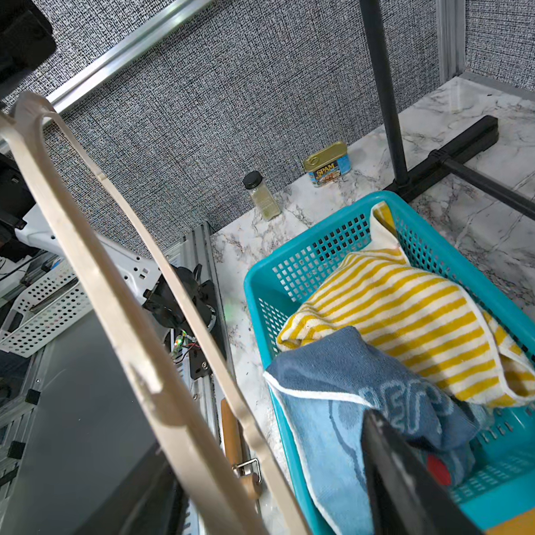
**Would cropping away the right half of the photo leave the part of the basket at <529, 471> in it?**
no

**The basket at <529, 471> gets reached by a sideways scan starting at the image centre if the scan goes which way, left or right?**
right

